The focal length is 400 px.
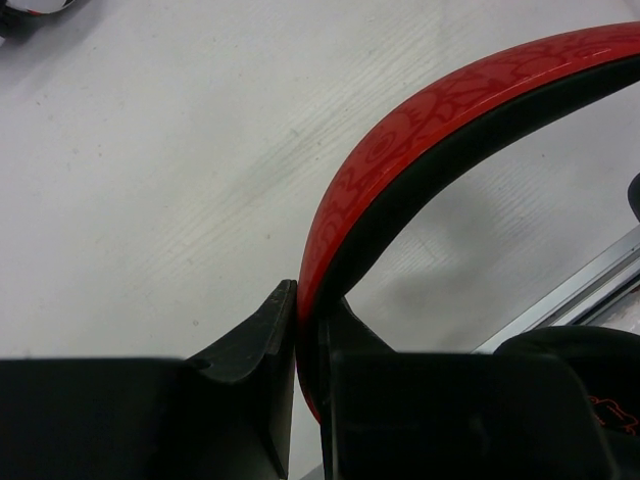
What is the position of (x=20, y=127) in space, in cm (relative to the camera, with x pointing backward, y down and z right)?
(-29.3, -8.3, -22.0)

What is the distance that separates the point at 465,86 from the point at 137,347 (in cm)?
29.8

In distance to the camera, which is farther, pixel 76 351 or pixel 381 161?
pixel 76 351

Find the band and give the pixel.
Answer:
(424, 107)

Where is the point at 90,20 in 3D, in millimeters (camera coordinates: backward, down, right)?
(-286, -157, -164)

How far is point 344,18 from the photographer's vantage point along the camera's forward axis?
0.280m

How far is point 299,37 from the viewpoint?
282 mm

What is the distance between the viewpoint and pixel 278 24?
0.282m

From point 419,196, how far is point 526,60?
0.038m

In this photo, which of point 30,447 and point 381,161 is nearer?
point 30,447

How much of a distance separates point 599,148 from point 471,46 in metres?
0.118

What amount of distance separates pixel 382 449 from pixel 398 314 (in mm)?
273

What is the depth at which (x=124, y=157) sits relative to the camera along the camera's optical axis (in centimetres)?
29.3

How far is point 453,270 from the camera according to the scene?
29.2 centimetres

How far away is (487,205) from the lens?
0.942 feet

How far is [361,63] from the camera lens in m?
0.282

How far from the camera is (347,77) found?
11.15 inches

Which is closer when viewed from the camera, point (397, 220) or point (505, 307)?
point (397, 220)
